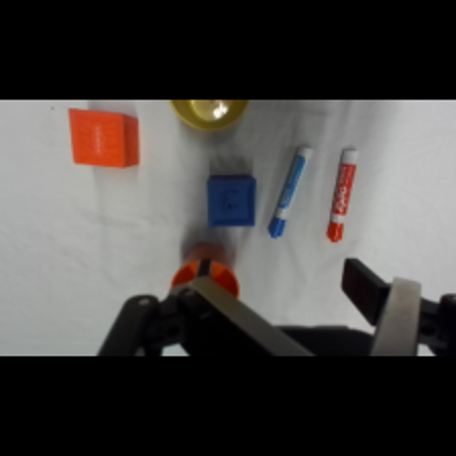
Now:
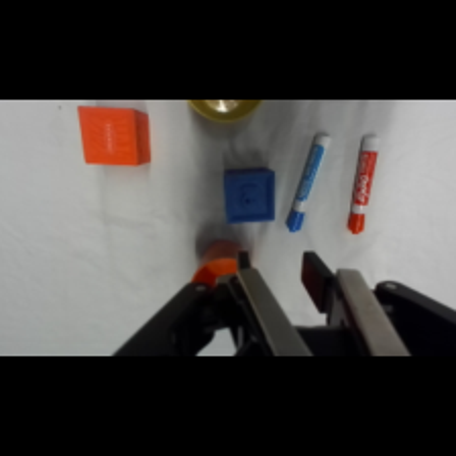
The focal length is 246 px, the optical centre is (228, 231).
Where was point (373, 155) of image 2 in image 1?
[351, 168]
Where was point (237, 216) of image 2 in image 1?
[219, 220]
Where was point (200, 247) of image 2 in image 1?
[185, 249]
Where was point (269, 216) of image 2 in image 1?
[250, 222]
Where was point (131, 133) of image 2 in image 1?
[119, 137]
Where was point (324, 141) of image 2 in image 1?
[306, 152]
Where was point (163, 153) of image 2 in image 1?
[152, 157]
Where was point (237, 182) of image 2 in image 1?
[220, 187]
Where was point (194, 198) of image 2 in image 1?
[180, 201]
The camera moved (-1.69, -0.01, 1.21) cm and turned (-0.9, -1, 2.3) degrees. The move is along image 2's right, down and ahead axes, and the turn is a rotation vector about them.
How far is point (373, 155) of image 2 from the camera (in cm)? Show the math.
Match in image 1: (351, 168)
Lens distortion: small
With the camera's turn undone = (351, 168) rotated by (0.9, 1, -2.3) degrees = (354, 158)
Disparity in x = 354 - 373 = -19 px
Pixels from centre = 354 - 228 = 126 px
Depth = (focal length · move right - pixels from centre · move ahead) / disparity = (246 · (-1.69) - 126 · 1.21) / (-19) = (-415.74 - 152.46) / (-19) = -568.2 / (-19) = 29.9 cm
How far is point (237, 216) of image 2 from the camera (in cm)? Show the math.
Match in image 1: (219, 220)
Lens distortion: small
With the camera's turn undone = (219, 220) rotated by (0.9, 1, -2.3) degrees = (223, 216)
Disparity in x = 223 - 237 = -14 px
Pixels from centre = 223 - 228 = -5 px
Depth = (focal length · move right - pixels from centre · move ahead) / disparity = (246 · (-1.69) - (-5) · 1.21) / (-14) = (-415.74 - (-6.05)) / (-14) = -409.69 / (-14) = 29.3 cm
